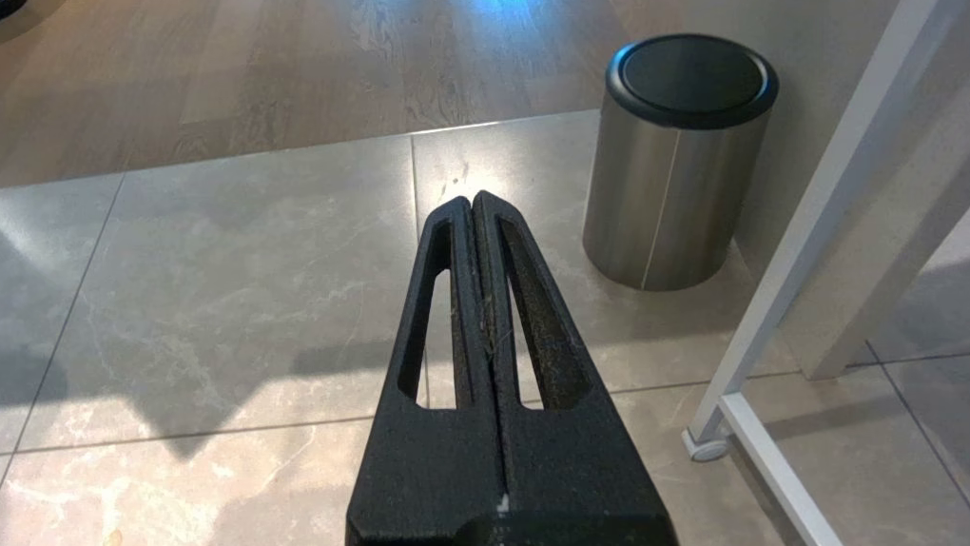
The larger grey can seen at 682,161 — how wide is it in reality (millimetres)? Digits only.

204

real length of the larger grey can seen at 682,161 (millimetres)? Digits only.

361

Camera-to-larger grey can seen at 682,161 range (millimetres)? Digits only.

739

